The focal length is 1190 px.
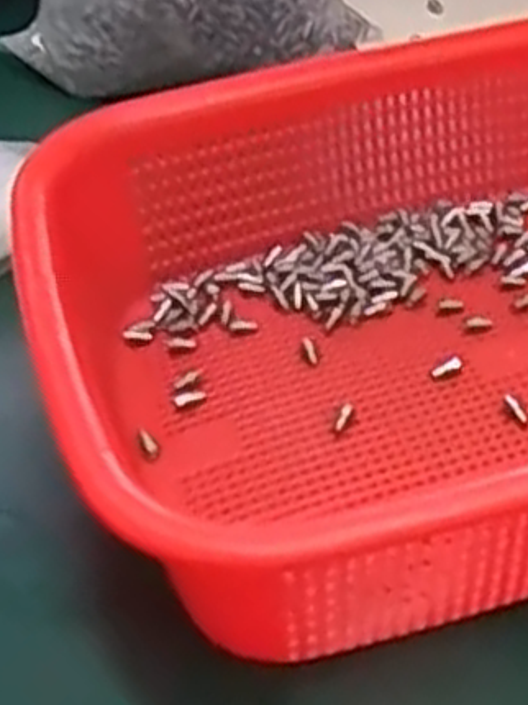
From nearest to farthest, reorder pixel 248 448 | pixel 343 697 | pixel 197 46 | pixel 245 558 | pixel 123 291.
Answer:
1. pixel 245 558
2. pixel 343 697
3. pixel 248 448
4. pixel 123 291
5. pixel 197 46

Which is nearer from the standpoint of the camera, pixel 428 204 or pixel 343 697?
pixel 343 697

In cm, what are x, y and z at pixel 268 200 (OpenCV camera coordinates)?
(0.1, -5.5, 43.0)

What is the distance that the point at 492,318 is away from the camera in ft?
1.309

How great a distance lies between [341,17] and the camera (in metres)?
0.541

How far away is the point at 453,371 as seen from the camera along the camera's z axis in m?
0.378

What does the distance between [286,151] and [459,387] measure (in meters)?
0.109

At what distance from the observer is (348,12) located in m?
0.546

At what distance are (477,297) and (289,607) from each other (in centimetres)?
15.7

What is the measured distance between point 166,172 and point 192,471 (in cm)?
10.5

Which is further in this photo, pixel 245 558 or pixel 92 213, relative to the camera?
pixel 92 213

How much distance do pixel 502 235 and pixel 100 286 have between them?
0.483 ft

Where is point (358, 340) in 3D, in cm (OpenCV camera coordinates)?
(3.2, -0.4, 39.8)

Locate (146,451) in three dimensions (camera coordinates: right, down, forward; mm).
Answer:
(-36, 30, 373)

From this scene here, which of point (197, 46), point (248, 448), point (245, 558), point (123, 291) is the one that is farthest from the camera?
point (197, 46)

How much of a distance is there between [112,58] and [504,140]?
0.179 metres

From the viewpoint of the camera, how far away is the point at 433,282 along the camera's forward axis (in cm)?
41.6

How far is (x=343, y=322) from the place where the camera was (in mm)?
404

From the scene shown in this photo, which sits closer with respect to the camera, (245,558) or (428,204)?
(245,558)

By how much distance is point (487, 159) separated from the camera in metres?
0.445

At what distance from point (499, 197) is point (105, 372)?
6.50 inches

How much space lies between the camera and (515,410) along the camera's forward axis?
14.21 inches

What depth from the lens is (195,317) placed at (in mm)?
415
